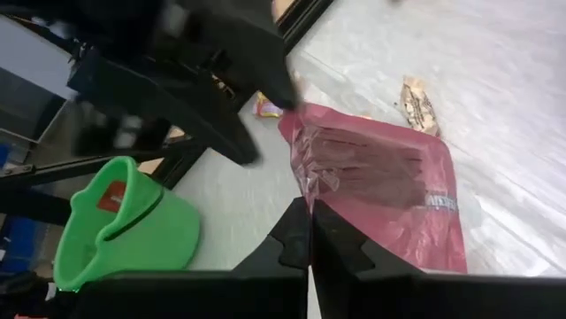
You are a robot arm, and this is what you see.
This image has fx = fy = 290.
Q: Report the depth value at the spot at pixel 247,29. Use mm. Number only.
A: 101
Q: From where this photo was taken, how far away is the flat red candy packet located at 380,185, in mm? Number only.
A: 112
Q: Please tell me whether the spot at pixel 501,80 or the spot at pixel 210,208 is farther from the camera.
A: spot at pixel 210,208
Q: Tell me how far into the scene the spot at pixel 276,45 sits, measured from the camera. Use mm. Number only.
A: 111
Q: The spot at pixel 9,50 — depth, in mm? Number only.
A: 3666
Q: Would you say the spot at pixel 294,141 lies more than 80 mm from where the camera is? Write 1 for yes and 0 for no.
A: 1
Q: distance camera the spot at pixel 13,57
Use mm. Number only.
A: 3716
